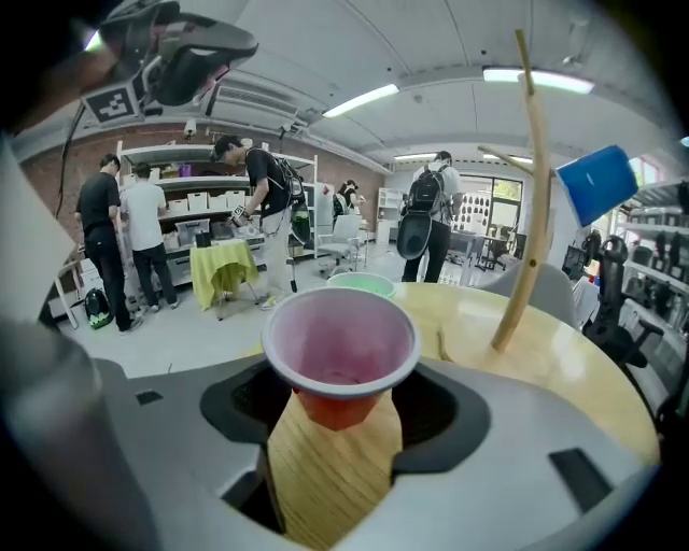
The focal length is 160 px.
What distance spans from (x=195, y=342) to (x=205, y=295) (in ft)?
1.320

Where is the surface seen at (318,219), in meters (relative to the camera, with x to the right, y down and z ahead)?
(-0.467, -1.107, 3.202)

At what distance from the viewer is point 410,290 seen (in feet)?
1.103

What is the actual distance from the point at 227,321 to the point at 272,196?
1180mm

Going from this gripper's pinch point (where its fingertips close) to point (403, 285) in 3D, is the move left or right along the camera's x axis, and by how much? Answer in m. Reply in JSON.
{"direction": "right", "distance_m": 0.149}

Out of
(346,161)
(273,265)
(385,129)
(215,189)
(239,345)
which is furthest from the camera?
(346,161)

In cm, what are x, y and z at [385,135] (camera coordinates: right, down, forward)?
(107.0, -330.7, 313.6)

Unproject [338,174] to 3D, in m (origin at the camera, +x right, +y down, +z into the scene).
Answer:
(-0.069, -2.706, 4.080)

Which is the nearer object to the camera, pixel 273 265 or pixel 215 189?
pixel 273 265

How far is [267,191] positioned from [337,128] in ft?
10.625

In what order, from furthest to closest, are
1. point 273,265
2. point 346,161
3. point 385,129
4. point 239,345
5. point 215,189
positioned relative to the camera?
point 346,161
point 385,129
point 215,189
point 273,265
point 239,345

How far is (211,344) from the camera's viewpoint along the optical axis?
999 millimetres

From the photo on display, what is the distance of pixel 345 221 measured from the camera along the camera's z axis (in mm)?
2483

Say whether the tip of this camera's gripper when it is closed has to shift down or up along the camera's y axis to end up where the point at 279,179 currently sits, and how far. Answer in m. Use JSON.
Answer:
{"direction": "up", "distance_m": 0.823}

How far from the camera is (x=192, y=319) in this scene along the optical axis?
1239 millimetres

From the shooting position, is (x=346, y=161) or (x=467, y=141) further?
(x=346, y=161)

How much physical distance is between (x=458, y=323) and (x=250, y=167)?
60.06 inches

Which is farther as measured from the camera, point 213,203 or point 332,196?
point 332,196

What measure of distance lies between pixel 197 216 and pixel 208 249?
1428 mm

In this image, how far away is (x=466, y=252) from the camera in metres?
1.509

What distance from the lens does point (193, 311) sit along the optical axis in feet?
4.408

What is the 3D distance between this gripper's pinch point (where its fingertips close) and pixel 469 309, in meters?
0.287

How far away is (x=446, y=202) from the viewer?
4.156 feet

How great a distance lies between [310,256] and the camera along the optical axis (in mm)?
3466

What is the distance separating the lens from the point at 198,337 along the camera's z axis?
1041mm

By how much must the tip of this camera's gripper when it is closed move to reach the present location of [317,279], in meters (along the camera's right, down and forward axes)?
(-0.341, 0.032, 2.232)

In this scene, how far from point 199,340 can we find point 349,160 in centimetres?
518.0
